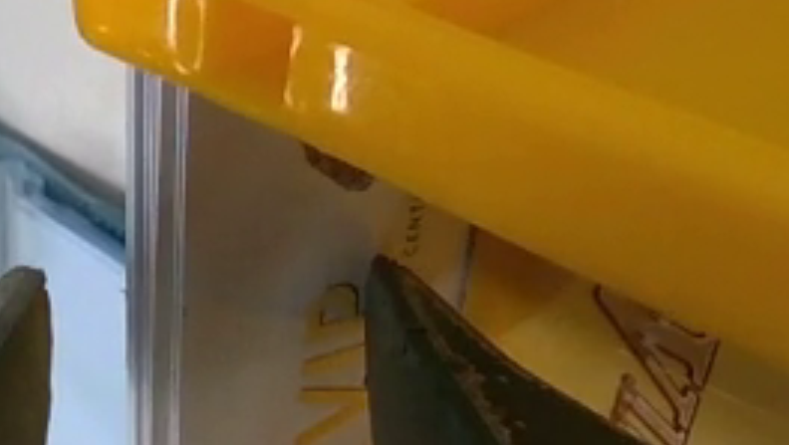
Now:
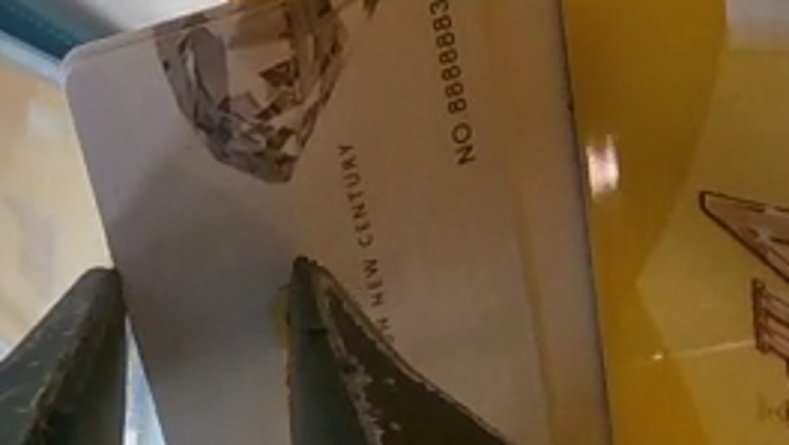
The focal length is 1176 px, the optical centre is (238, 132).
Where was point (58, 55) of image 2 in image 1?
out of view
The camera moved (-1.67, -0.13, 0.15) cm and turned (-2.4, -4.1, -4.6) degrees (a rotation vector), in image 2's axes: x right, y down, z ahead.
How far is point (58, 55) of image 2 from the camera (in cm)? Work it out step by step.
Same point in image 1: out of view, so can't triangulate
Depth by eye ≈ 22.7 cm
